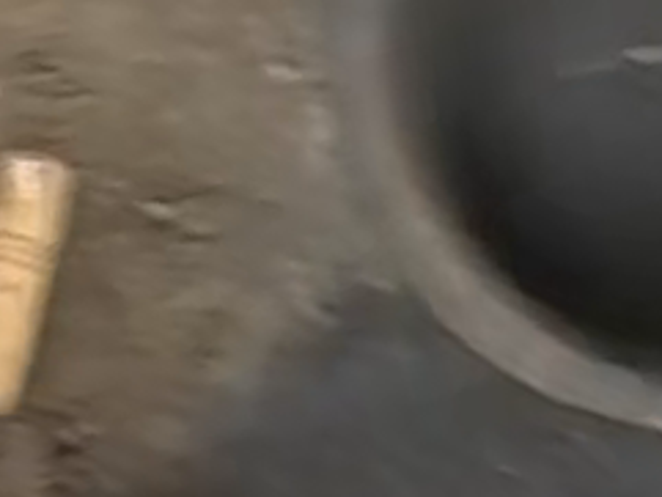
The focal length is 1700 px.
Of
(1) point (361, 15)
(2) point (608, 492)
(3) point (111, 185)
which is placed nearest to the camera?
(1) point (361, 15)

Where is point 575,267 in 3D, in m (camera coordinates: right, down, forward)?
(0.101, 0.008, 0.709)

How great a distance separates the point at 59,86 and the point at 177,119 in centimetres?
6.2

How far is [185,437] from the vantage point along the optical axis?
72.9cm

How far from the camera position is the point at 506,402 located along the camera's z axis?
732 millimetres

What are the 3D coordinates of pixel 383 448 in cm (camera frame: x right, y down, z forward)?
(2.2, 8.5, 72.6)

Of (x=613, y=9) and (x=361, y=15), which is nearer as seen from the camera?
(x=361, y=15)

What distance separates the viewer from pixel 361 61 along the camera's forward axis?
547mm

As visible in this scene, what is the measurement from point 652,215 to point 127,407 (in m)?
0.24

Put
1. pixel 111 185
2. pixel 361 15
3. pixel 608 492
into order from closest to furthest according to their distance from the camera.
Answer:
1. pixel 361 15
2. pixel 608 492
3. pixel 111 185

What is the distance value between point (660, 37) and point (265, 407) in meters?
0.23

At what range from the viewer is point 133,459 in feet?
2.36

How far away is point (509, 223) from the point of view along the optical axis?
726 mm

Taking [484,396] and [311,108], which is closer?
[484,396]

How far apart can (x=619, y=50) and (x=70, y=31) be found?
0.28 metres

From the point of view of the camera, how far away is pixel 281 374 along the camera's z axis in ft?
2.44

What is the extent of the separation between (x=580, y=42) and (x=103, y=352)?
248 mm

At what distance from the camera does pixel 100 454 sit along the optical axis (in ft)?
2.36

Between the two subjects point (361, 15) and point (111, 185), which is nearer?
point (361, 15)

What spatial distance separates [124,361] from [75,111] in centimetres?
14.3

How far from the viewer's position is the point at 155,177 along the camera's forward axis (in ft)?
2.62

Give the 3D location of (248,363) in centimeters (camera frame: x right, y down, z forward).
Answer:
(-3.6, 5.1, 74.8)

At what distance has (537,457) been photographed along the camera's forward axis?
28.30 inches
